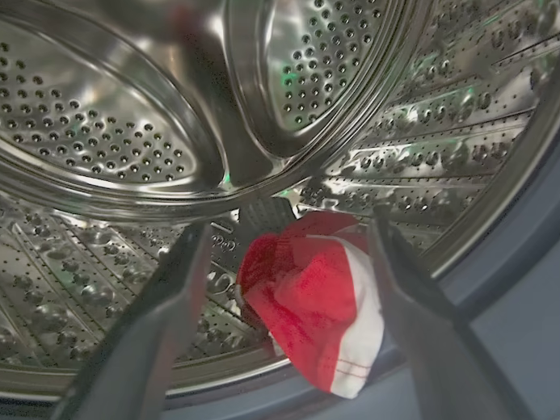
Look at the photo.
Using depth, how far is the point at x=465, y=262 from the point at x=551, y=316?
roughly 52 mm

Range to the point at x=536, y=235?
roughly 188 mm

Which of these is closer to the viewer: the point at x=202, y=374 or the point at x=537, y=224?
the point at x=537, y=224

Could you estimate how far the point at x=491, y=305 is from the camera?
roughly 195 mm

